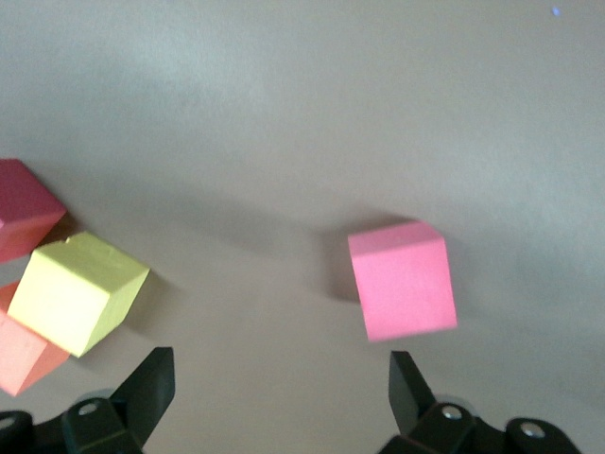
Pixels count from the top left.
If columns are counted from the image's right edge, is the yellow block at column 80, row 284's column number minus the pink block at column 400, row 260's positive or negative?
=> positive
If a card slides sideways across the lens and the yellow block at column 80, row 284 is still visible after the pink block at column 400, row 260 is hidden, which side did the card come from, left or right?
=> right
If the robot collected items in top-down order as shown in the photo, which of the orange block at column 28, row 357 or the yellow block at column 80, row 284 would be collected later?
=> the orange block
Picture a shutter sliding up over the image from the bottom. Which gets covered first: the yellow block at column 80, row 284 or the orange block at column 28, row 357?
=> the orange block
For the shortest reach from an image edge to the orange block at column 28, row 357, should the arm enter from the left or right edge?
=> left
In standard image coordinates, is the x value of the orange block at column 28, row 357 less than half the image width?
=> yes
